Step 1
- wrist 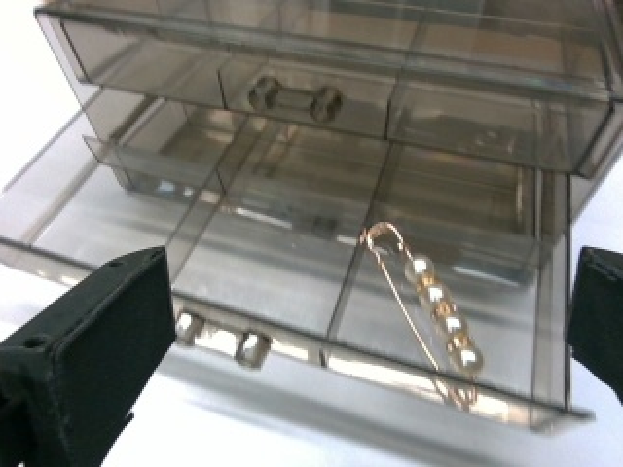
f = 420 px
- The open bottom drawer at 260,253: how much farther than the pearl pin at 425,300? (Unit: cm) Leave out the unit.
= 6.4
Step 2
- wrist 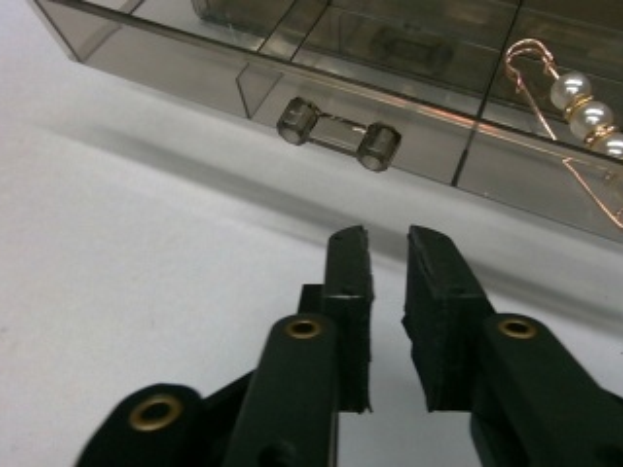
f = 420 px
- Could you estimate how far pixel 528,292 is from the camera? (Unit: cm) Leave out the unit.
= 13.8
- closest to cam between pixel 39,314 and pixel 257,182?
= pixel 39,314
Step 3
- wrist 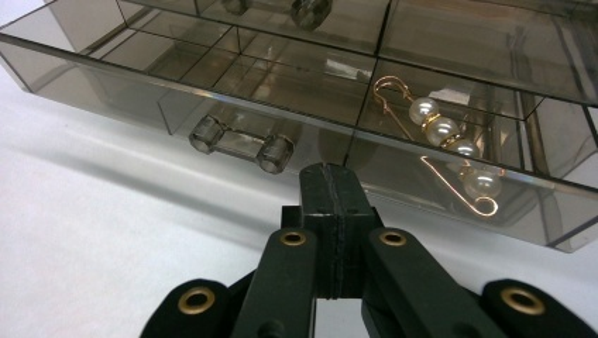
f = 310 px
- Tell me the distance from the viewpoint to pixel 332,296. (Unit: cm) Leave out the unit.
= 7.9
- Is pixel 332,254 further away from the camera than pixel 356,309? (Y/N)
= N.
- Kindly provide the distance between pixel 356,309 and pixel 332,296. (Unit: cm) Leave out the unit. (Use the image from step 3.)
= 4.4
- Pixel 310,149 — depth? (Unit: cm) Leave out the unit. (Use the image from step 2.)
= 17.7
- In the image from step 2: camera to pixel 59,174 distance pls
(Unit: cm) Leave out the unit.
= 17.7
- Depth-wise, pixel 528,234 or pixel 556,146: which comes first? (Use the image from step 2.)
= pixel 556,146
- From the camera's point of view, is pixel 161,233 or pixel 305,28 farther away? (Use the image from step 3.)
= pixel 161,233
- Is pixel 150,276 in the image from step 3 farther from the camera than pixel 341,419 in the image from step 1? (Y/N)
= N.
